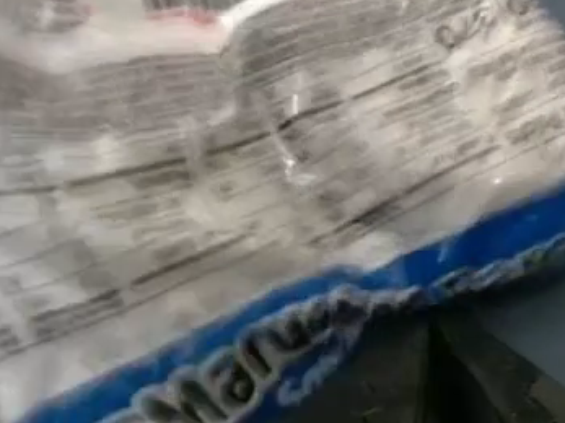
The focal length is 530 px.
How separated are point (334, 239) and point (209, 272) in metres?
0.021

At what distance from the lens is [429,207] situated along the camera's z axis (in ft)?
0.288

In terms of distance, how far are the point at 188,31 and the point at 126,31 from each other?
11mm

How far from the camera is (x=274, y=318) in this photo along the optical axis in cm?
8.3

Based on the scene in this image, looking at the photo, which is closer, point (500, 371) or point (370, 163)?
point (500, 371)

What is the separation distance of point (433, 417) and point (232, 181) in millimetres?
54

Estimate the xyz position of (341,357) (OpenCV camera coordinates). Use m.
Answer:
(0.010, 0.024, 0.085)

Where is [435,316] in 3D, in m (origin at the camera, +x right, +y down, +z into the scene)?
(0.028, 0.019, 0.093)

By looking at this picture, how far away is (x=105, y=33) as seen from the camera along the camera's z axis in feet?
0.355

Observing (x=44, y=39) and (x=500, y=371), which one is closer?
(x=500, y=371)

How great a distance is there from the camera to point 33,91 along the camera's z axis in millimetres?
102

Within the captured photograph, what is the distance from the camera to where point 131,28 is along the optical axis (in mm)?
109

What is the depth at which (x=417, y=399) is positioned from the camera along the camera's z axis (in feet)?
0.211

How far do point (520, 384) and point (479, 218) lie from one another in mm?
30

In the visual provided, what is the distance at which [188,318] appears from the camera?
8.5 centimetres

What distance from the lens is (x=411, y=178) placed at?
90 millimetres

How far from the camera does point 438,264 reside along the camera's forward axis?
3.35 inches

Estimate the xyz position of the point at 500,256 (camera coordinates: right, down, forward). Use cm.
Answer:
(3.7, 0.8, 8.5)

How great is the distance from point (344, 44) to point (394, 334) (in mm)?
55
